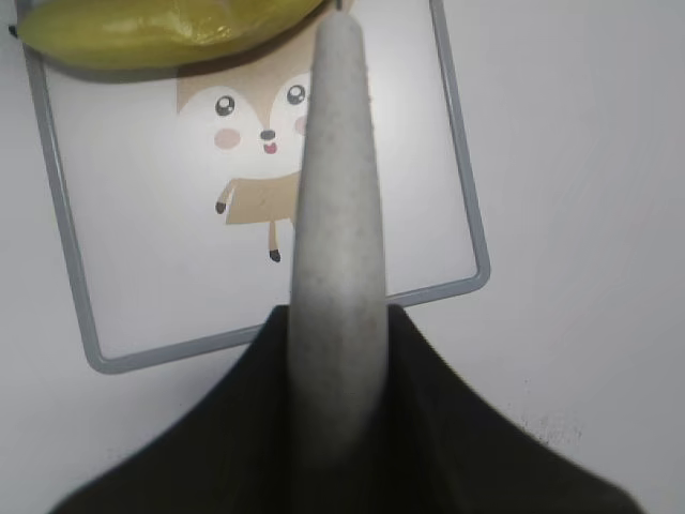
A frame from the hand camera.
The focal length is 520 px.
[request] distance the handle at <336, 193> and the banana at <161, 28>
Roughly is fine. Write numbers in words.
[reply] Twenty centimetres.
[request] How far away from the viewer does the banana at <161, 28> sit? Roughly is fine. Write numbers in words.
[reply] Twenty-five centimetres.
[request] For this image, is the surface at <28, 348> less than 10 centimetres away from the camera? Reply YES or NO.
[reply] NO.
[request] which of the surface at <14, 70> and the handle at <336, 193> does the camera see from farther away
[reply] The surface at <14, 70>.
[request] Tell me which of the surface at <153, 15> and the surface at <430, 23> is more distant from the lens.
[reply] The surface at <430, 23>.
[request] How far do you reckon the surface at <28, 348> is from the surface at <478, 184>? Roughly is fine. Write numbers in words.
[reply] Twenty-six centimetres.
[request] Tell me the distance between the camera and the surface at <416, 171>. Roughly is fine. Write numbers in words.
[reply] Twenty-nine centimetres.
